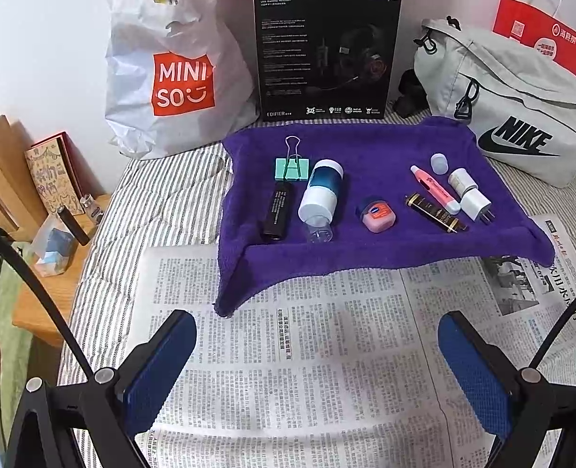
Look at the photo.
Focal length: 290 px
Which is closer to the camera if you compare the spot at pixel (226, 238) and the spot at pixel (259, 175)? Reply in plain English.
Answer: The spot at pixel (226, 238) is nearer the lens.
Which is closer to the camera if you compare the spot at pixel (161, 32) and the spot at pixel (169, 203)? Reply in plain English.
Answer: The spot at pixel (161, 32) is nearer the lens.
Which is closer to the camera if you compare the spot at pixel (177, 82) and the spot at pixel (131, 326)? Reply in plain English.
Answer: The spot at pixel (131, 326) is nearer the lens.
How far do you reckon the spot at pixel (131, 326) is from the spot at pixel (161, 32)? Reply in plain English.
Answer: approx 30.6cm
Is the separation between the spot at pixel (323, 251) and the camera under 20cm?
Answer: no
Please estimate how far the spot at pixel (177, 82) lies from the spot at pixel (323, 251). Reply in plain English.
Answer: It's about 27.9cm.
